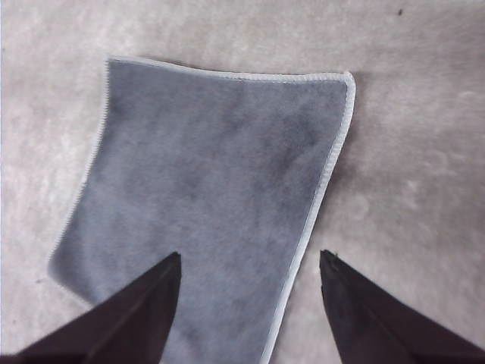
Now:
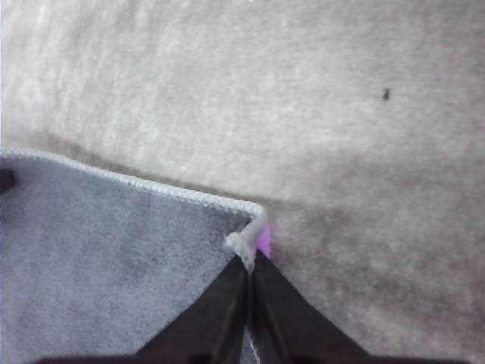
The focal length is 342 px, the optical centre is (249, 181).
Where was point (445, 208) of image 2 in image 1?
[426, 64]
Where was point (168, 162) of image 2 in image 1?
[256, 63]
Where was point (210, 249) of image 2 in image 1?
[286, 108]
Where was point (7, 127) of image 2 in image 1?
[106, 56]
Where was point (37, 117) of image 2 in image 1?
[139, 46]
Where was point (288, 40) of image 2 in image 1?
out of view
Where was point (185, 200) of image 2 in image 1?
[270, 81]
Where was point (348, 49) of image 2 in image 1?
out of view
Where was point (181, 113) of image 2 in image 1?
[266, 32]
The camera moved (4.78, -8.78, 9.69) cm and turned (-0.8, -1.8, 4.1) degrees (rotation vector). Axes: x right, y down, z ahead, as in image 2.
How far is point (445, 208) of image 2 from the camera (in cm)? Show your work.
Same point in image 1: (426, 64)
Lens distortion: small
With the camera's turn undone = (426, 64) rotated by (0.8, 1.8, -4.1) degrees = (432, 44)
Shift in y = 44 − 208 = -164 px
Pixels from centre = 44 − 181 = -137 px
Depth = (focal length × move down − pixels from centre × move ahead) ÷ shift = (342 × (-8.78) − (-137) × 9.69) ÷ (-164) = (-3002.76 − (-1327.53)) ÷ (-164) = -1675.23 ÷ (-164) = 10.2 cm
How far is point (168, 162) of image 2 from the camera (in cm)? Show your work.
Same point in image 1: (256, 63)
Lens distortion: small
With the camera's turn undone = (256, 63) rotated by (0.8, 1.8, -4.1) degrees = (258, 57)
Shift in y = 57 − 162 = -105 px
Pixels from centre = 57 − 181 = -124 px
Depth = (focal length × move down − pixels from centre × move ahead) ÷ shift = (342 × (-8.78) − (-124) × 9.69) ÷ (-105) = (-3002.76 − (-1201.56)) ÷ (-105) = -1801.2 ÷ (-105) = 17.2 cm
